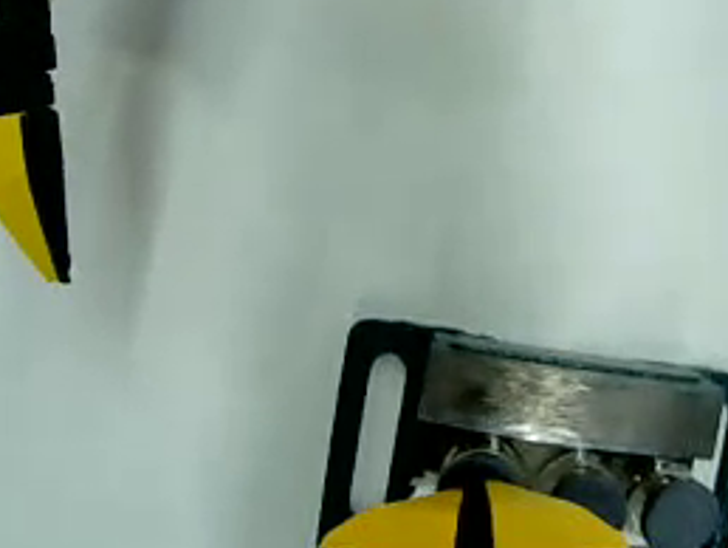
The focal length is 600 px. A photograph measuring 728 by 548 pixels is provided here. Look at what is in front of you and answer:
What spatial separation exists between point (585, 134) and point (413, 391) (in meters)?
0.10

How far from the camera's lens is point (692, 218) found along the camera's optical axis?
6.95 inches

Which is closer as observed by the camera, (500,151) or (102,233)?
(500,151)

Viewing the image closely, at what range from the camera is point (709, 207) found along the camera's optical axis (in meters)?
0.18

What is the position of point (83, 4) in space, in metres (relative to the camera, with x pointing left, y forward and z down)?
(0.136, 0.238, -0.119)

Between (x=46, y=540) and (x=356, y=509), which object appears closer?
(x=356, y=509)

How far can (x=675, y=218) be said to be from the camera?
0.584 ft

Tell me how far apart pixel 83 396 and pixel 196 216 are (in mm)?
87

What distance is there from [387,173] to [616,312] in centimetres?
8.8

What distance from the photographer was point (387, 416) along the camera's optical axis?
7.51 inches

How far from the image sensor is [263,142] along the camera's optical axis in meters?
0.21

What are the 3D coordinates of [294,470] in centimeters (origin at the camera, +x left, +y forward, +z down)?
(2.5, 19.8, 6.7)

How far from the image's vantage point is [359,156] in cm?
20.2

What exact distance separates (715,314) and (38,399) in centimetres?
26.0

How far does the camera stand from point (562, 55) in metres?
0.19

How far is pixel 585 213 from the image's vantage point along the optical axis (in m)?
0.18

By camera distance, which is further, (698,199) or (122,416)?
(122,416)

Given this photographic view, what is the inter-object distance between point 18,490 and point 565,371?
9.16 inches

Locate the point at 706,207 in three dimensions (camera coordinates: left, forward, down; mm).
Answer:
(-114, 176, -20)

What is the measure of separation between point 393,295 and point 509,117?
7.1 centimetres

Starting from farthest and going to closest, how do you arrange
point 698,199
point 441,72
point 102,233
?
1. point 102,233
2. point 441,72
3. point 698,199

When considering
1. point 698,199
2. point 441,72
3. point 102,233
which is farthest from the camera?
point 102,233

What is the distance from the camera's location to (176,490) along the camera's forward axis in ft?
0.68
